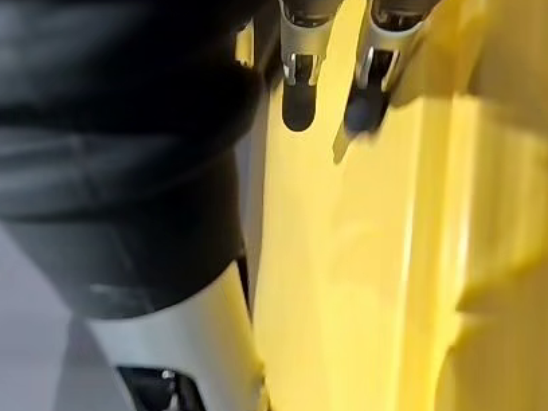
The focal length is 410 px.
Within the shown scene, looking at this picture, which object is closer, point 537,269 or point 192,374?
point 192,374

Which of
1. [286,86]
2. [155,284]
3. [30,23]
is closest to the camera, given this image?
[30,23]

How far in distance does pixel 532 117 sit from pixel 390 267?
6.3cm

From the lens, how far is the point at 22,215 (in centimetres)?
6.6

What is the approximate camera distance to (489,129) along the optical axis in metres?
0.12

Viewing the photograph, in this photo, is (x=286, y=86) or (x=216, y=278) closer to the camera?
(x=216, y=278)

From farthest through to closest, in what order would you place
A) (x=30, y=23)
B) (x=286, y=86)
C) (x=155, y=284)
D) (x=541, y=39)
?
(x=286, y=86), (x=541, y=39), (x=155, y=284), (x=30, y=23)

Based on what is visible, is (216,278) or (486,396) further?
(486,396)

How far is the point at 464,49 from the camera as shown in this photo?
0.12m

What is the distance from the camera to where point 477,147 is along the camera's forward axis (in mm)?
121

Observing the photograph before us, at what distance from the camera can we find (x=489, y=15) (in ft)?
0.40

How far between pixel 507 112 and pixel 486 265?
0.05 meters

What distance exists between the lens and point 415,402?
12.9 centimetres

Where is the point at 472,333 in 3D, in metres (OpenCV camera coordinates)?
(0.060, 0.039, 0.125)

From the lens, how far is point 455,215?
120 mm

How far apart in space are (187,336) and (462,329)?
0.09 meters

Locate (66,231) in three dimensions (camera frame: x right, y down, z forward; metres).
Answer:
(-0.035, 0.004, 0.069)

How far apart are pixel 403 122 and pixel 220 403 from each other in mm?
97

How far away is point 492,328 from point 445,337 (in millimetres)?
15

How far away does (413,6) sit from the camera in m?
0.10

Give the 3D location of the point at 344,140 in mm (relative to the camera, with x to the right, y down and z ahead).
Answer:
(29, -27, 167)

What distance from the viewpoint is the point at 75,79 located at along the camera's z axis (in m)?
0.06

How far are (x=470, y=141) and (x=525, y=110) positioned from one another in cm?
1.9
